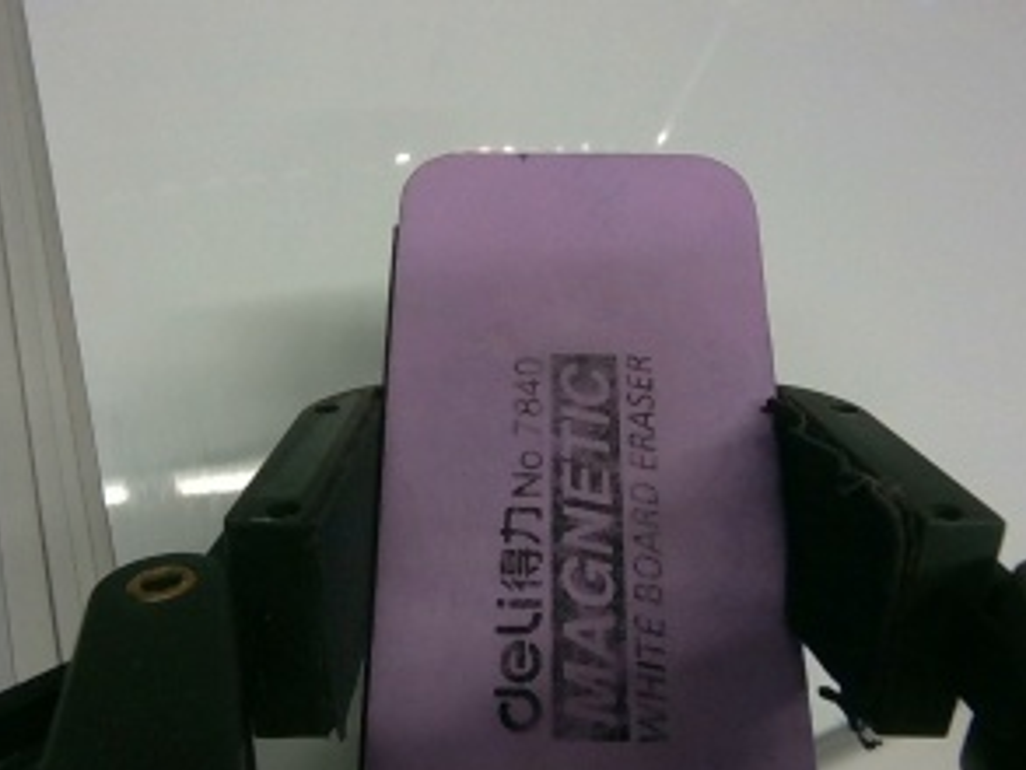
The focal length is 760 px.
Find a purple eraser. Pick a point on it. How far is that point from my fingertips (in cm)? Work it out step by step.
Where the fingertips would meet: at (569, 471), depth ≈ 11.4 cm
Purple eraser: at (590, 708), depth ≈ 7.8 cm
Ahead = object depth − fingertip depth = 7.8 − 11.4 = -3.6 cm
Right of the fingertips ≈ -0.1 cm
Down from the fingertips ≈ 2.2 cm
Total distance = √(ahead² + right² + down²) = √((-3.6)² + (-0.1)² + 2.2²) = 4.2 cm
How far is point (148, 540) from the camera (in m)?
0.14
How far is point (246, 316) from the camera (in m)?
0.16
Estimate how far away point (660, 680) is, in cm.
7.9
